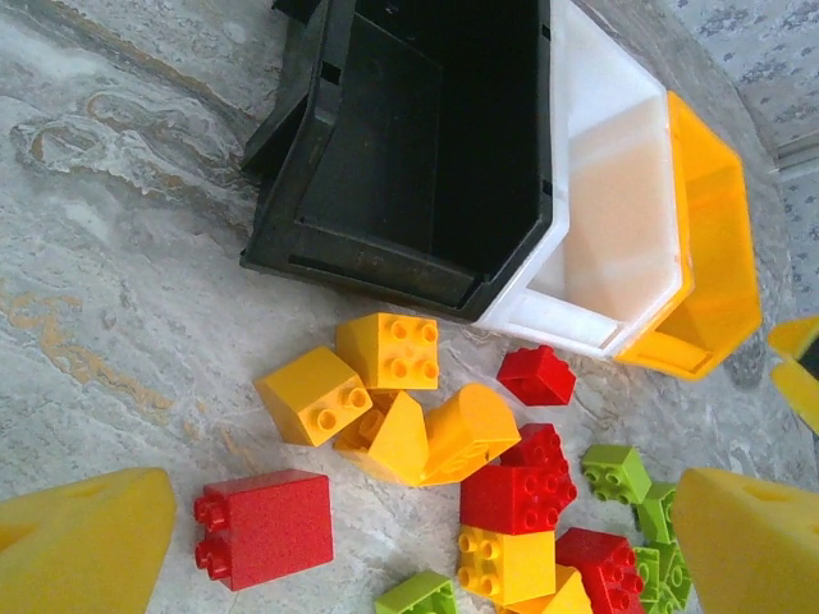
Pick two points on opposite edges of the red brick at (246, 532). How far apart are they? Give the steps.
Physical size ≈ 4.8 cm
Endpoints: (199, 542), (330, 516)
Size in pixels = √((330 − 199)² + (542 − 516)²) = 134 px
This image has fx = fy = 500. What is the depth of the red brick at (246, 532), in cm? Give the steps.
Depth = focal length × physical size ÷ size in pixels = 500 × 4.8 ÷ 134 = 17.9 cm
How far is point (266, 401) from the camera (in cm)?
21.1
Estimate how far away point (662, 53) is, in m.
0.540
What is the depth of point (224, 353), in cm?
20.8
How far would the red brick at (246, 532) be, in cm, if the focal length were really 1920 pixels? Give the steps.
Depth = focal length × physical size ÷ size in pixels = 1920 × 4.8 ÷ 134 = 68.8 cm
